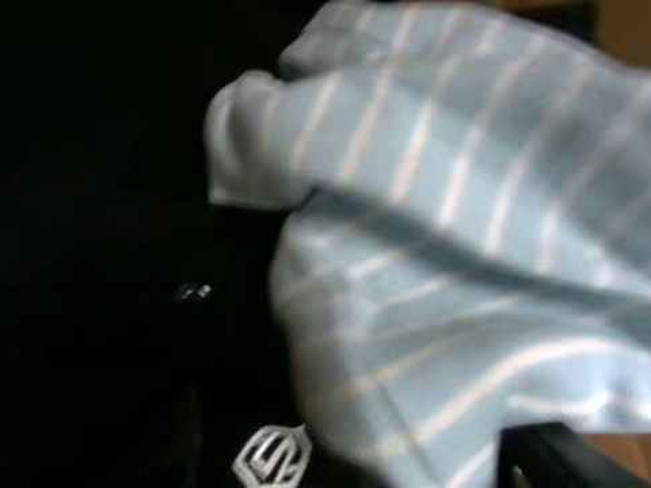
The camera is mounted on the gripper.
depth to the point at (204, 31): 141 millimeters
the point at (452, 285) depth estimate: 90 millimeters
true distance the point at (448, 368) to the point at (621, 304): 38 millimeters
